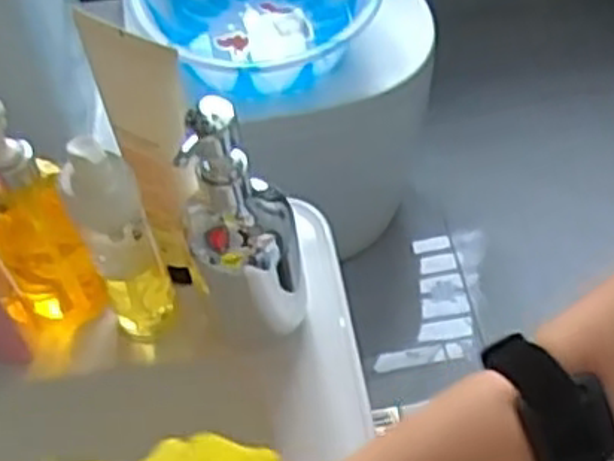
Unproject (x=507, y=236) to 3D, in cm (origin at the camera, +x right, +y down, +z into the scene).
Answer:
(37.0, 1.2, 169.7)

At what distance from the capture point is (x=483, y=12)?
173.7 cm

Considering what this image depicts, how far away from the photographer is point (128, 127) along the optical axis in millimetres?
585

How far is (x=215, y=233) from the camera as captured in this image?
1.857 feet

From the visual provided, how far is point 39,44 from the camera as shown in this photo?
1222 millimetres

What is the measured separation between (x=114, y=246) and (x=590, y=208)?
1299 mm

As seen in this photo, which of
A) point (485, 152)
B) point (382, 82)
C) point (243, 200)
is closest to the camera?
point (243, 200)

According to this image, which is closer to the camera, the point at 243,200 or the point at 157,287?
the point at 243,200

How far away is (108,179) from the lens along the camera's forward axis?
0.552m

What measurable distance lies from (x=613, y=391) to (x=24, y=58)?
993 millimetres

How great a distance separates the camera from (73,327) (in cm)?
68.3

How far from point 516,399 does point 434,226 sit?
1.373m

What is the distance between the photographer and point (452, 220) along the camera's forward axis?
1686 mm

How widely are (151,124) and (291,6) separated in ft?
2.774

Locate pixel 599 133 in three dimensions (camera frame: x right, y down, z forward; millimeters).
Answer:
(549, -180, 1728)

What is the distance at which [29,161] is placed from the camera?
0.607m

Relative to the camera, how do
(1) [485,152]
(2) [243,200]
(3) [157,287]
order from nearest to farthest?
1. (2) [243,200]
2. (3) [157,287]
3. (1) [485,152]

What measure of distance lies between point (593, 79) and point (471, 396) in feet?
4.873

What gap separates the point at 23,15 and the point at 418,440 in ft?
3.001

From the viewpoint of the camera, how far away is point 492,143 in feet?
5.580

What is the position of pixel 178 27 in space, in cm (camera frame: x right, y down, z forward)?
(-17.8, -28.0, 130.7)

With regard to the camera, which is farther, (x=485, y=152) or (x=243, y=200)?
(x=485, y=152)

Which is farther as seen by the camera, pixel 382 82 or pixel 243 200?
pixel 382 82
